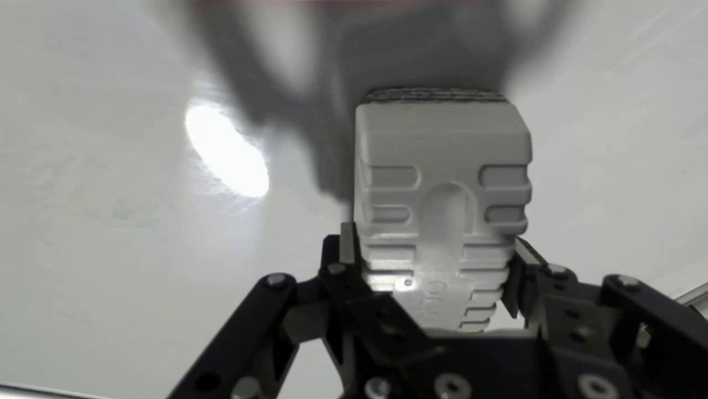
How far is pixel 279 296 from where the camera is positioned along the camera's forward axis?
11.1cm

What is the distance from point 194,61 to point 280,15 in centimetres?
3.6

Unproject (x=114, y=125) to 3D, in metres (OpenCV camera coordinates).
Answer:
(-0.094, -0.030, 0.153)

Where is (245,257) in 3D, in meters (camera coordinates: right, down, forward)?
(-0.058, 0.033, 0.212)

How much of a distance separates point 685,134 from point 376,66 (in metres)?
0.165

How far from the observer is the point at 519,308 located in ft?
0.469

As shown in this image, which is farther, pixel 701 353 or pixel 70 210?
pixel 70 210

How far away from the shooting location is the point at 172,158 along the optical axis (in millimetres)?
166

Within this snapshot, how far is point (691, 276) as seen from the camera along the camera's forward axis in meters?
0.286

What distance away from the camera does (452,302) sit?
0.149m

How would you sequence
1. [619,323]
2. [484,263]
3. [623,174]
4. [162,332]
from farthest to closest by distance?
[162,332] → [623,174] → [484,263] → [619,323]

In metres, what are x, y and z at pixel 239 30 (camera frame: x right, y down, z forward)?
(-0.039, -0.060, 0.136)

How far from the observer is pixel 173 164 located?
0.551ft

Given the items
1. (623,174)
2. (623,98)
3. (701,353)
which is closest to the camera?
(701,353)

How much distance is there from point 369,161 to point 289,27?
0.189 feet

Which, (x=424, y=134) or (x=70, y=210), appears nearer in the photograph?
(x=424, y=134)

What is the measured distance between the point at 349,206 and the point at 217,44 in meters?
0.097

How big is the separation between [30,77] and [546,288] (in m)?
0.193

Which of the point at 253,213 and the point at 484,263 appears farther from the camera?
the point at 253,213

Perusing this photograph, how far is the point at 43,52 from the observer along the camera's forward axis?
133 millimetres

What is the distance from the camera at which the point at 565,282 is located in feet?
0.403

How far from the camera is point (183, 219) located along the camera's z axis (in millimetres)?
189
